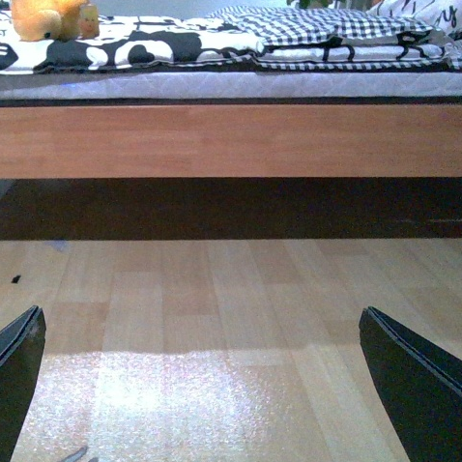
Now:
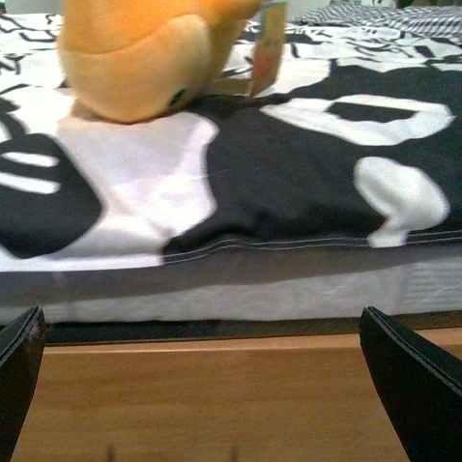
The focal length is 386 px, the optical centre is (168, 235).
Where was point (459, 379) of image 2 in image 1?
on the gripper
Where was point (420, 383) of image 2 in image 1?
on the gripper
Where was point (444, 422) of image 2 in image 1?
on the gripper
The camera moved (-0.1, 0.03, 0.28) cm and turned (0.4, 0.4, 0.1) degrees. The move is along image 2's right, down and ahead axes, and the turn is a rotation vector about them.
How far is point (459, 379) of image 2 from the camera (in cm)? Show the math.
Match in image 1: it moves with the camera, so can't triangulate
Estimated depth ≈ 7.1 cm
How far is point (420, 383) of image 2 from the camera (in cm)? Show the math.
Match in image 1: it moves with the camera, so can't triangulate
Estimated depth ≈ 7.8 cm
